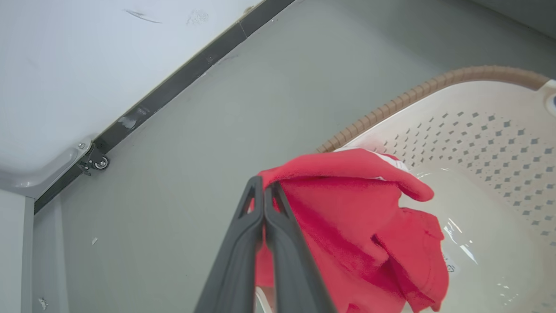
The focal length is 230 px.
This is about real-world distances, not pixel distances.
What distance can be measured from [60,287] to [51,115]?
1.206 feet

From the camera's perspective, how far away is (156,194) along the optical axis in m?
0.47

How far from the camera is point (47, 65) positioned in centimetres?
39.8

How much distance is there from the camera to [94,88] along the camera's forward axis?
475 mm

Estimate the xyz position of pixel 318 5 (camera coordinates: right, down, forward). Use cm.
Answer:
(9.3, -34.3, 52.2)

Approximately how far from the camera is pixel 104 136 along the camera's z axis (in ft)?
1.83

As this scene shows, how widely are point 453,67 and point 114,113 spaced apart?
2.269 feet

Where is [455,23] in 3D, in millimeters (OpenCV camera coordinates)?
(304, -227, 394)

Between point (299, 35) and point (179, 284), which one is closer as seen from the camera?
point (179, 284)

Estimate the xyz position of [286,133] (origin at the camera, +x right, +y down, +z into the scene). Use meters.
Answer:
(0.015, -0.042, 0.426)

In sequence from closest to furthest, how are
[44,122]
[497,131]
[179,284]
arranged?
[497,131], [179,284], [44,122]

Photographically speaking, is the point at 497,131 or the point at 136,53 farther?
the point at 136,53

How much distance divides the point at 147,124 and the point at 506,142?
65.0 cm

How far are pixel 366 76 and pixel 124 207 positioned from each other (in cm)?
55.7

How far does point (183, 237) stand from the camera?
0.42m

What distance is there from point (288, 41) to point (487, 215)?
45.9 cm

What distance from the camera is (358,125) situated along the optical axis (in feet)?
0.70

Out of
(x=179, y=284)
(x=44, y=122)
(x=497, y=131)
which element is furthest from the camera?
(x=44, y=122)

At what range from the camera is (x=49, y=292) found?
0.44 metres

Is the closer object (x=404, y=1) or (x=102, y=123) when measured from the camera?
(x=404, y=1)

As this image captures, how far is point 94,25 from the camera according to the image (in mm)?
398

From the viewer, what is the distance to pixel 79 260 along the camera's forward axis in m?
0.48

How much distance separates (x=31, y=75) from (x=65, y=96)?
67 millimetres
